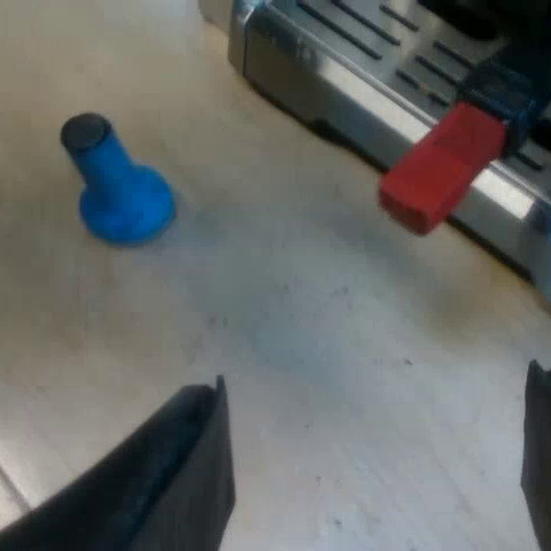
From where the picture was taken, the blue tamper is about 14 in away.
Based on the photo, the length of the blue tamper is estimated at 3 in.
